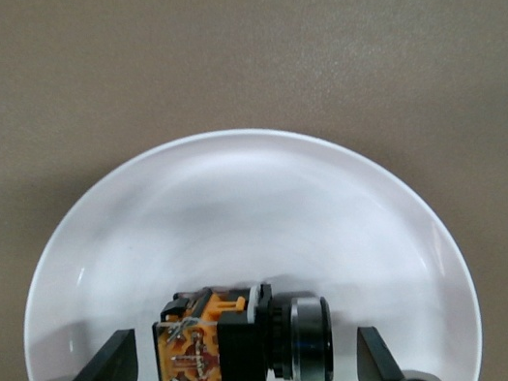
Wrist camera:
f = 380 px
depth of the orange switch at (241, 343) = 0.139 m
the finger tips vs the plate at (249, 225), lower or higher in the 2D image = lower
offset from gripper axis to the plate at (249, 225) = 0.002 m to the right, then 0.049 m up
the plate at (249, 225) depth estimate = 0.156 m
